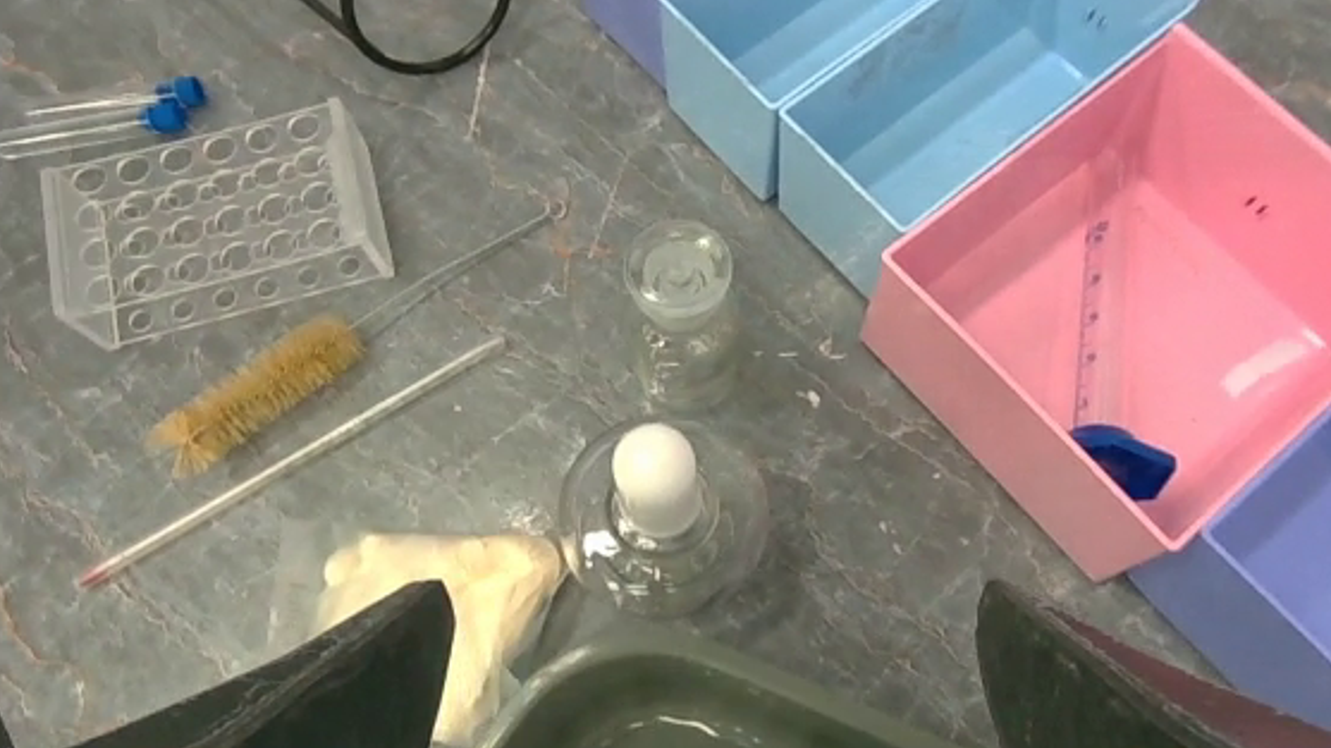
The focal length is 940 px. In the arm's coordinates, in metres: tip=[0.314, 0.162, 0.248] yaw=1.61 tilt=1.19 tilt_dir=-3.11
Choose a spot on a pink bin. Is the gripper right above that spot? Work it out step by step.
Pink bin: at (1272, 276)
Spot straight below the gripper: (709, 720)
Offset right in the image ~ 0.252 m
Offset up in the image ~ 0.190 m
Image right, in the arm's axes = (cos(yaw), sin(yaw)) = (cos(1.61), sin(1.61)) = (-0.039, 0.999)
Image up, in the arm's axes = (-sin(yaw), cos(yaw)) = (-0.999, -0.039)
Move = offset right * image right + offset up * image up = 0.252 * (-0.039, 0.999) + 0.190 * (-0.999, -0.039) = (-0.200, 0.244) m
Target = tip + move = (0.314, 0.162) + (-0.200, 0.244) = (0.114, 0.406) m
Length of the move = sqrt((-0.200)**2 + 0.244**2) = 0.315 m
Lined up (within 0.02 m)? 0.315 >= 0.02, so no
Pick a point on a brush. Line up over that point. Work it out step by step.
Brush: at (316, 352)
Spot straight below the gripper: (709, 720)
Offset right in the image ~ -0.169 m
Offset up in the image ~ 0.152 m
Image right, in the arm's axes = (cos(yaw), sin(yaw)) = (cos(1.61), sin(1.61)) = (-0.039, 0.999)
Image up, in the arm's axes = (-sin(yaw), cos(yaw)) = (-0.999, -0.039)
Move = offset right * image right + offset up * image up = -0.169 * (-0.039, 0.999) + 0.152 * (-0.999, -0.039) = (-0.145, -0.175) m
Target = tip + move = (0.314, 0.162) + (-0.145, -0.175) = (0.169, -0.013) m
Length of the move = sqrt((-0.145)**2 + (-0.175)**2) = 0.227 m
Lined up already (within 0.02 m)? 0.227 >= 0.02, so no
